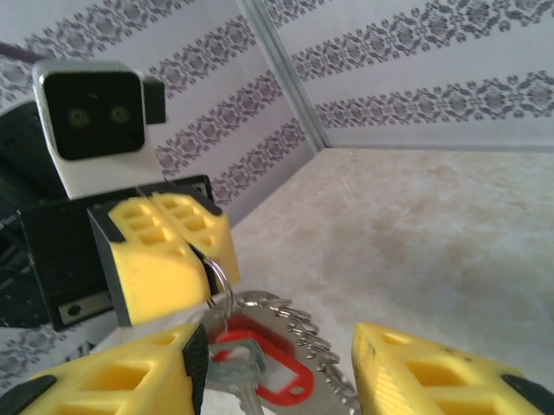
- How much should the hand move in the plane perpendicular to the gripper's axis to point right at the silver key at pixel column 239, row 375?
- Left by 15 millimetres, down by 41 millimetres
- Range to the silver key at pixel column 239, row 375?
- 130 millimetres
